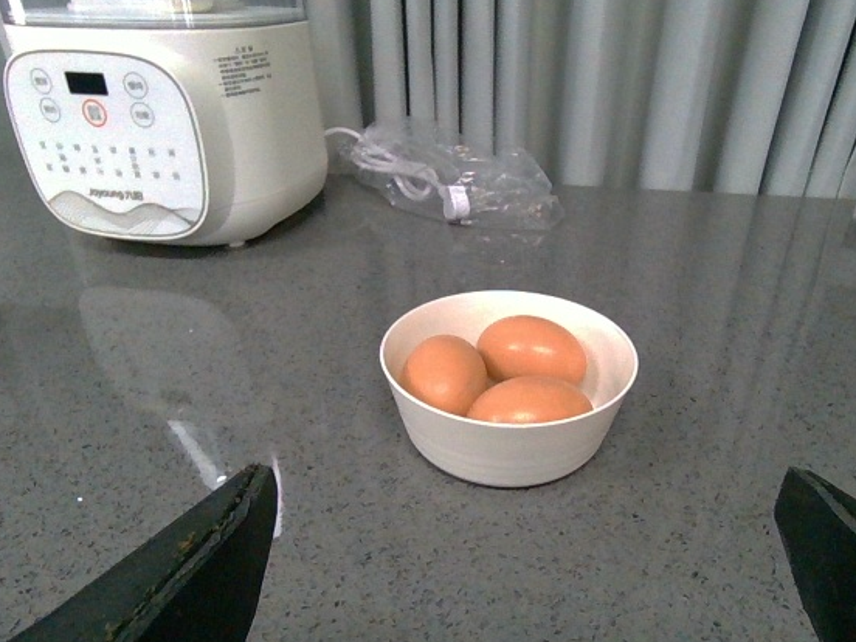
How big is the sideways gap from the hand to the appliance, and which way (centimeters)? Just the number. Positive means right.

-21.2

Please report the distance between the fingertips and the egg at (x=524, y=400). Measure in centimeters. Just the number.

15.5

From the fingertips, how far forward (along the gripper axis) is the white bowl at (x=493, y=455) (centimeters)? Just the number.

11.9

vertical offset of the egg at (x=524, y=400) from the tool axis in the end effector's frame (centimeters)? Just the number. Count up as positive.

-7.7

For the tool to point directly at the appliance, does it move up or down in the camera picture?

up

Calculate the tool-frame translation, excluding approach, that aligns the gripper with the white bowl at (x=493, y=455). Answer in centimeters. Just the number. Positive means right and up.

(0.3, -9.4)

